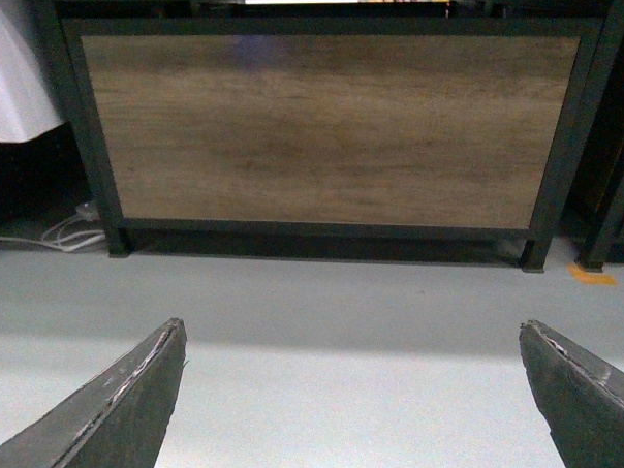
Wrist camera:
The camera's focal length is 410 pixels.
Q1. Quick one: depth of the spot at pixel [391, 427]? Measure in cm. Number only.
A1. 64.1

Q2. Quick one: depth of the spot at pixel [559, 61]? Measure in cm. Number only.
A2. 78.1

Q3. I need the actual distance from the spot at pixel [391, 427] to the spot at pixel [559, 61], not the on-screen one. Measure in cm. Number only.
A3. 73.9

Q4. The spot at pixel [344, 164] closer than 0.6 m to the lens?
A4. no

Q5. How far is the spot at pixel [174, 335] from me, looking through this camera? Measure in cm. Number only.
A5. 9.3

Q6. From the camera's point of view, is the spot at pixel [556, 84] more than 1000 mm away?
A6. no

